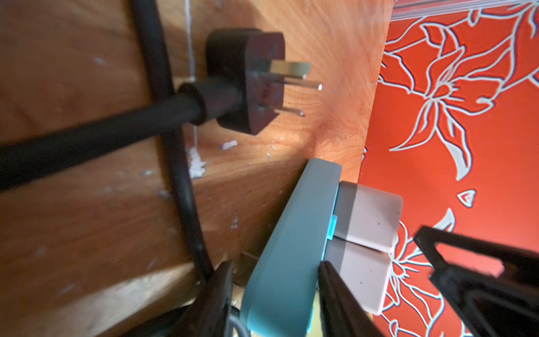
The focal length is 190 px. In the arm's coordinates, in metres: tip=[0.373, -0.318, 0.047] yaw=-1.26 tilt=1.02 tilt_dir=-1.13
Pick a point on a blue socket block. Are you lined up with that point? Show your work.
Blue socket block: at (285, 262)
Spot straight below the gripper: (272, 270)
Offset right in the picture ~ 0.004 m
Offset up in the picture ~ 0.005 m
Picture right, in the arm's axes = (cos(yaw), sin(yaw)) = (cos(-1.26), sin(-1.26)) = (0.306, -0.952)
Picture up, in the arm's axes = (-sin(yaw), cos(yaw)) = (0.952, 0.306)
Move = offset right * picture right + offset up * picture up = 0.004 * (0.306, -0.952) + 0.005 * (0.952, 0.306) = (0.006, -0.002) m
Goal = tip + move = (0.373, -0.318) + (0.006, -0.002) = (0.379, -0.320) m
Length of the move = sqrt(0.006**2 + (-0.002)**2) = 0.006 m
Lined up (within 0.02 m)? 0.006 < 0.02, so yes
